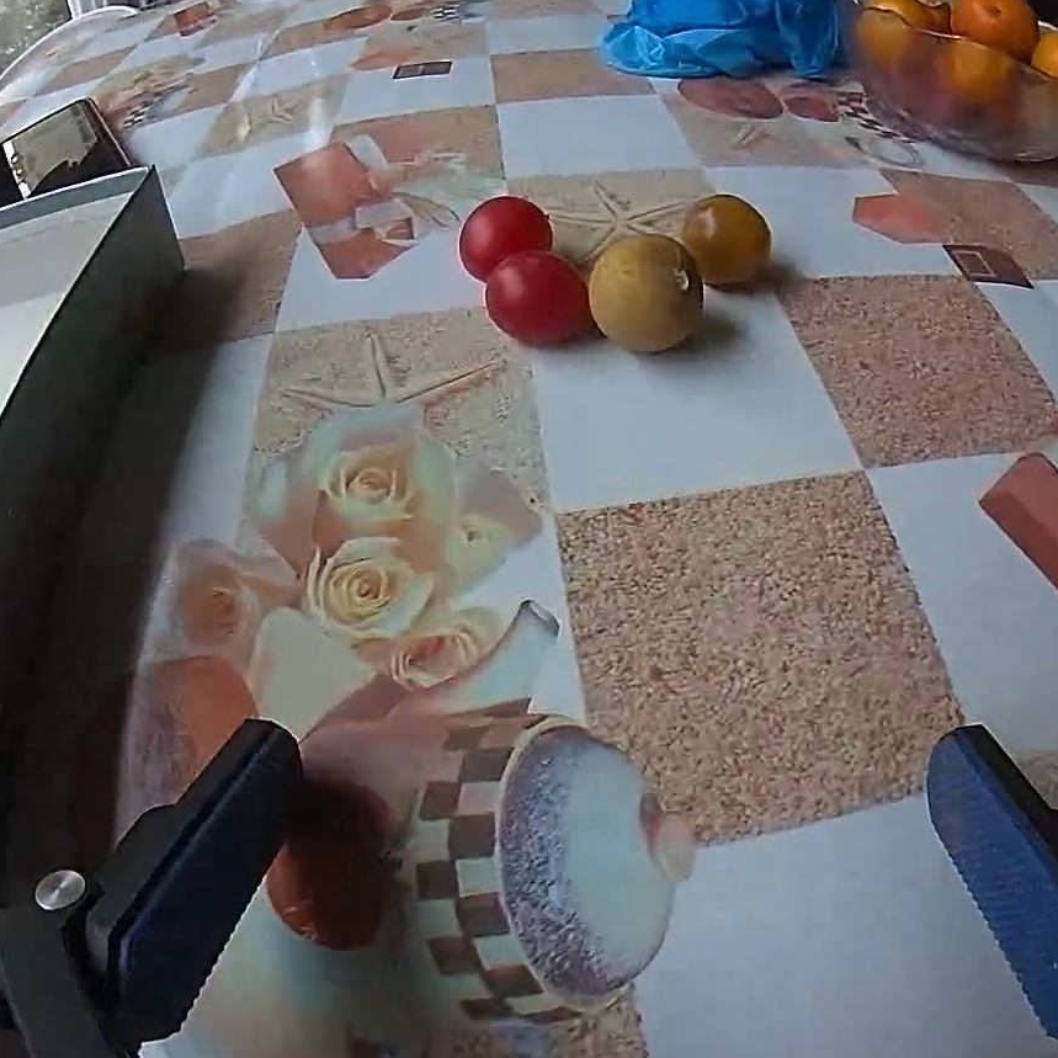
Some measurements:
Starting from the middle of the photo, should the arm slide left or right to avoid the dark phone?
A: right
B: left
Answer: A
To push the small red tomato at pixel (508, 223) away from the dark phone, should I put my hand on the left or right side of the small red tomato at pixel (508, 223), as seen from the camera?
A: left
B: right
Answer: A
